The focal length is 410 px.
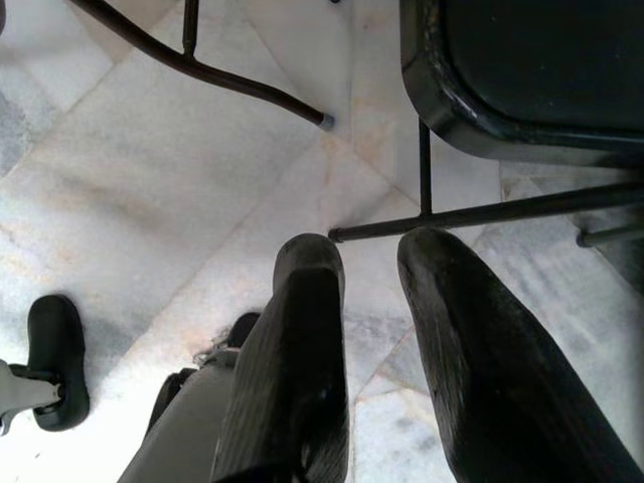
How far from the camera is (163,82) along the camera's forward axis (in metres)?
0.661

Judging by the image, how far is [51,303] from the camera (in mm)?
610

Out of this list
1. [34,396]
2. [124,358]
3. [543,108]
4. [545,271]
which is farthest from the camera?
[545,271]

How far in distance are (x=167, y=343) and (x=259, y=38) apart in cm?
52.0

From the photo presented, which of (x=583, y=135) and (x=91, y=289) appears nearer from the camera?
(x=583, y=135)

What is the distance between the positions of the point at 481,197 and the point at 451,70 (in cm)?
48.4

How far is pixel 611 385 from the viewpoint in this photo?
70.9 centimetres

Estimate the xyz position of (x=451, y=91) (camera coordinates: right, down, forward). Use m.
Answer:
(0.084, -0.094, 0.264)

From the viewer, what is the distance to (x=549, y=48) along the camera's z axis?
0.888 feet

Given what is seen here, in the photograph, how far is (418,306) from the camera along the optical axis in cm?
8.8

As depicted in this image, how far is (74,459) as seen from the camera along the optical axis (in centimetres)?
61.4

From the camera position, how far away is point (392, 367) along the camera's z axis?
664 mm

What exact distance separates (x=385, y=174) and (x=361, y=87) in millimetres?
155

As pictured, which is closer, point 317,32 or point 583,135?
point 583,135

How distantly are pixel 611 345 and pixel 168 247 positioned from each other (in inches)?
30.75

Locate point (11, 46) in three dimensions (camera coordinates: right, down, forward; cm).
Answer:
(-49.8, -30.1, 64.8)

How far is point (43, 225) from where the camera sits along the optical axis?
2.081 feet

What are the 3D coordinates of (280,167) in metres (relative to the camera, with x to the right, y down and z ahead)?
(-0.070, -0.111, 0.667)

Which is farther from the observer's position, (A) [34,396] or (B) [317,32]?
(B) [317,32]

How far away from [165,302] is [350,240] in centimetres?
31.1

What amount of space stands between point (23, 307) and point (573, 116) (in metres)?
0.748

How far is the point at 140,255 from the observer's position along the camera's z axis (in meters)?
0.639

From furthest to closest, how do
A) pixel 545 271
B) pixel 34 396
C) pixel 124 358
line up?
pixel 545 271
pixel 124 358
pixel 34 396
